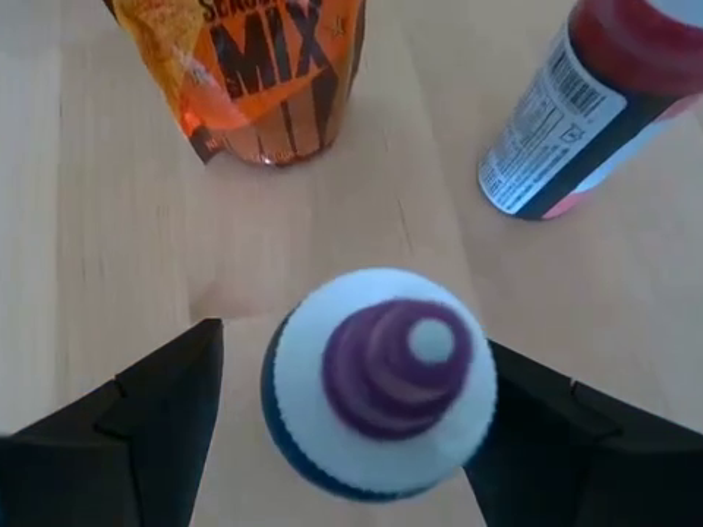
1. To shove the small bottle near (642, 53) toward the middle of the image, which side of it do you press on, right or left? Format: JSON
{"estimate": "right"}
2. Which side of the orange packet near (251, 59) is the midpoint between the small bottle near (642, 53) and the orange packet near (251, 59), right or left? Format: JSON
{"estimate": "right"}
